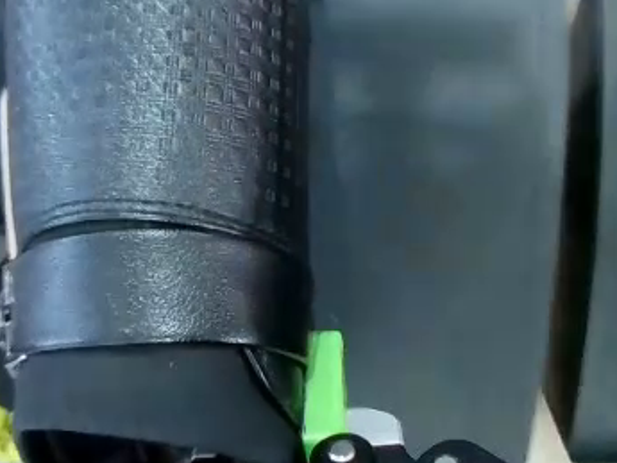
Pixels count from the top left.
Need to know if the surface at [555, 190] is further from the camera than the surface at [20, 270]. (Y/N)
Y
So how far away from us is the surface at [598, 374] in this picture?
approx. 24.9 centimetres
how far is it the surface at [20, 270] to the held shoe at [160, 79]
approx. 4.4 centimetres
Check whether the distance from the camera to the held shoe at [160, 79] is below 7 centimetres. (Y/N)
N
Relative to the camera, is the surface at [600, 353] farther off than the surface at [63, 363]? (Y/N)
Y
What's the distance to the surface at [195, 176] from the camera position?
approx. 11.4 centimetres
